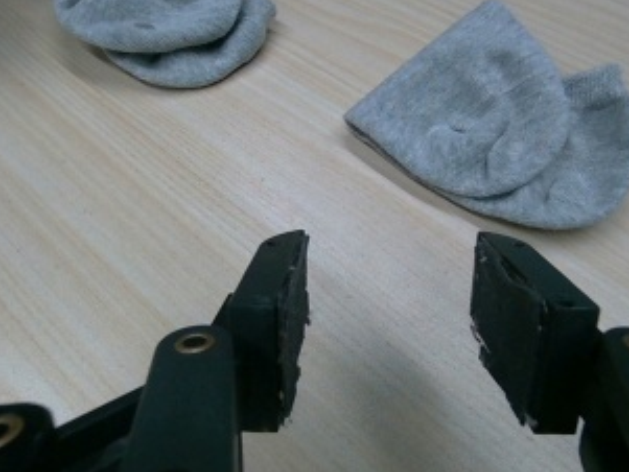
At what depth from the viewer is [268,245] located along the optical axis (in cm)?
9.3

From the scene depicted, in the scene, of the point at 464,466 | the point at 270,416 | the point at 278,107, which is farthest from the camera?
the point at 278,107

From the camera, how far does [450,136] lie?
157mm

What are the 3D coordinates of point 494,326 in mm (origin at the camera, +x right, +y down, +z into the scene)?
(34, 17, 83)

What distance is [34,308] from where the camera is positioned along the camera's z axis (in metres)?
0.141

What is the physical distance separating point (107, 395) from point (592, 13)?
0.265m

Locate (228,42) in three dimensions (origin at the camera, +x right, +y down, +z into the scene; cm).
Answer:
(-3.5, -8.1, 19.3)

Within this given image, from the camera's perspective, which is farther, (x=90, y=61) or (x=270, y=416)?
(x=90, y=61)

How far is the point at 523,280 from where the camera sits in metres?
0.074

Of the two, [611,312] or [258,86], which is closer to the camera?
[611,312]

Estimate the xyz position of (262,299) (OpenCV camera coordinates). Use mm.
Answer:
(-8, 10, 72)

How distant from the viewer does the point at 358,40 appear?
0.681 feet

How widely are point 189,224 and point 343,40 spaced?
0.115 m

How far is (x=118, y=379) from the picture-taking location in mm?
128

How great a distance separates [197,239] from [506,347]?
105 millimetres

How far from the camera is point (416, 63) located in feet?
0.548

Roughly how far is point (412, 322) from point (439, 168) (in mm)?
55

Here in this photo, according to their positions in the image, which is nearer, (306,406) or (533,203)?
(306,406)

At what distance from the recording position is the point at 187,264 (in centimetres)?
14.7

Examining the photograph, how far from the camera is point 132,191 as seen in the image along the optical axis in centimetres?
16.4

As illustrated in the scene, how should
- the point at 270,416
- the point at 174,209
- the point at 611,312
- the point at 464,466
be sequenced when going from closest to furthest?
the point at 270,416, the point at 464,466, the point at 611,312, the point at 174,209

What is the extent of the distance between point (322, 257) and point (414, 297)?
32mm

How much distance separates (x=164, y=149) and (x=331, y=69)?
0.078 metres
